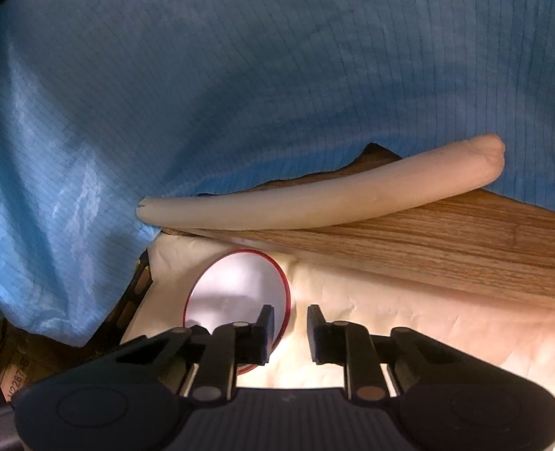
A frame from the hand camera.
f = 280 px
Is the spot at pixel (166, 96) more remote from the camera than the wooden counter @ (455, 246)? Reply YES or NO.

YES

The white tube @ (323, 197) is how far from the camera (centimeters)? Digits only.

13.0

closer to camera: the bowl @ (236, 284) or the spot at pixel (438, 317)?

spot at pixel (438, 317)

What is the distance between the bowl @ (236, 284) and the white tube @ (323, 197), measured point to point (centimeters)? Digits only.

9.0

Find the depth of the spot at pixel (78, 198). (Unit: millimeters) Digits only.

181

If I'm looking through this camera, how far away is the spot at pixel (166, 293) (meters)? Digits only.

0.271

